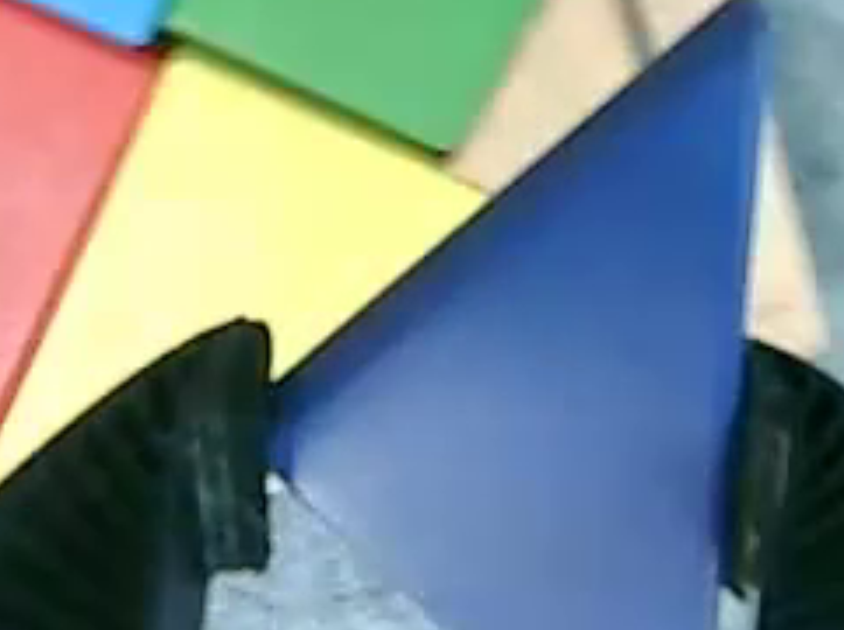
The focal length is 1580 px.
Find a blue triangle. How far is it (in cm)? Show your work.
Position in the image: (513, 428)
Edges: (294, 374), (734, 416)
Size in pixels = sqrt((734 - 294)^2 + (416 - 374)^2) = 442 px
Real size ≈ 3.1 cm
Distance from the camera = focal length * real size / size in pixels = 1580 * 3.1 / 442 = 11.1 cm
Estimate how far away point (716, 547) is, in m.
0.11
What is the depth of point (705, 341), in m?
0.11
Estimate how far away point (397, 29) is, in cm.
17.3
